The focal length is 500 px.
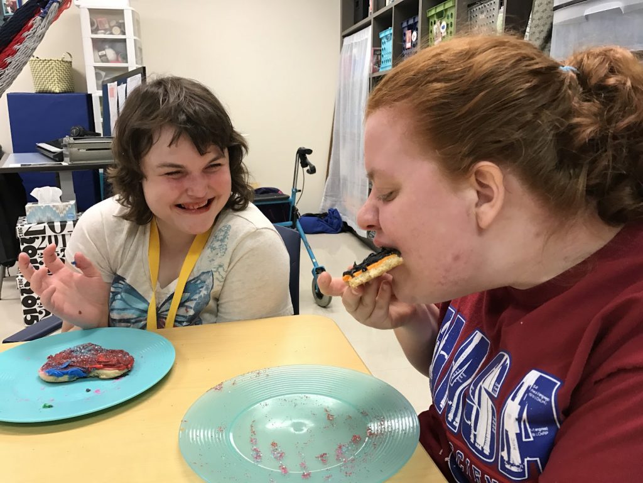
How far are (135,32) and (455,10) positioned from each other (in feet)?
8.91

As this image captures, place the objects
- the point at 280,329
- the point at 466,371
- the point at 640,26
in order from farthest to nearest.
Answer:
the point at 640,26 > the point at 280,329 > the point at 466,371

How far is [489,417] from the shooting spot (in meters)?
0.76

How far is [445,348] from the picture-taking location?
0.92 meters

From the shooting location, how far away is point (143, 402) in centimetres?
91

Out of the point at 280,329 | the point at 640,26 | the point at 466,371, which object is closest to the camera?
the point at 466,371

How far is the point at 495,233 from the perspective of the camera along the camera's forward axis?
70 centimetres

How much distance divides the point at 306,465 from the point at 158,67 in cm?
456

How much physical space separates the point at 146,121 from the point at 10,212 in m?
2.50

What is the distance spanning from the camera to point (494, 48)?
2.27 ft

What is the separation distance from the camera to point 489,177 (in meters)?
0.67

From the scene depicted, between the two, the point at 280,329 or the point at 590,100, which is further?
the point at 280,329

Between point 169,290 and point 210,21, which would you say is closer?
point 169,290

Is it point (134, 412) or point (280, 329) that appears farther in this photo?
point (280, 329)

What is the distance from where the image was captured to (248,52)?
4.78 meters

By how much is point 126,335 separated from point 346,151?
12.2 ft

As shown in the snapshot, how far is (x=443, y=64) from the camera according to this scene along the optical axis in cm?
70

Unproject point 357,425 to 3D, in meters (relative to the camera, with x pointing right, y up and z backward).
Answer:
(0.06, -0.30, -0.81)

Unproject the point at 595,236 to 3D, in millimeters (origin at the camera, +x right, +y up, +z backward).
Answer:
(390, 7, -708)

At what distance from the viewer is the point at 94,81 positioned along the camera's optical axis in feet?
13.8

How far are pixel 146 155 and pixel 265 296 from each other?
49 cm

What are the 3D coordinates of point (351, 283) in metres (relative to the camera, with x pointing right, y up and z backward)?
(0.05, -0.08, -0.91)

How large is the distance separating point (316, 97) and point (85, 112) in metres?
2.16
